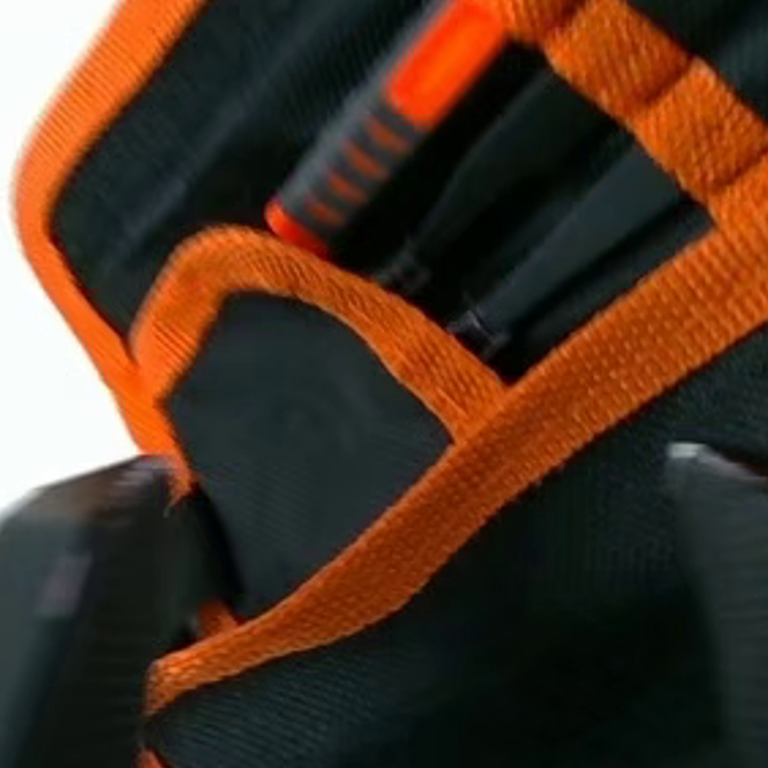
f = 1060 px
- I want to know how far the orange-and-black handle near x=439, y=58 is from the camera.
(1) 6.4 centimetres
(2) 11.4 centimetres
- (2)
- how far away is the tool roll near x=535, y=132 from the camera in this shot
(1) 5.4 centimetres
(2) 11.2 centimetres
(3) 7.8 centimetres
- (2)
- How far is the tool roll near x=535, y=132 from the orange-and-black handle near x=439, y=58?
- 1.3 centimetres
